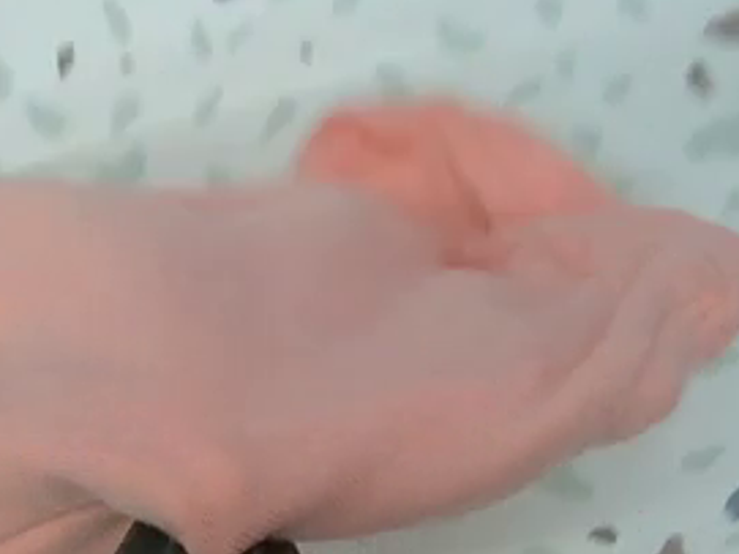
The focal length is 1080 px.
1. Determine whether the spot at (28, 115) is positioned at a distance of less than 20 cm from the camera. Return a boolean.
false
2. does the spot at (576, 1) exceed 60 cm in distance from the camera
Return a boolean.
false
3. please estimate depth for the spot at (726, 386)
I need it in cm. Use a full sentence.
Looking through the camera, the spot at (726, 386) is about 36.0 cm away.
4. Can you estimate how far the spot at (582, 500) is from the spot at (282, 45)? I need it in cm. Use a full sentence.
The vector from the spot at (282, 45) to the spot at (582, 500) has a length of 18.7 cm.
5. What depth does the camera see the spot at (391, 126) at? I need it in cm. Use a full sentence.
The range from the camera to the spot at (391, 126) is 34.2 cm.
6. Check whether the distance from the camera to the spot at (582, 500) is below 20 cm. Return a boolean.
false
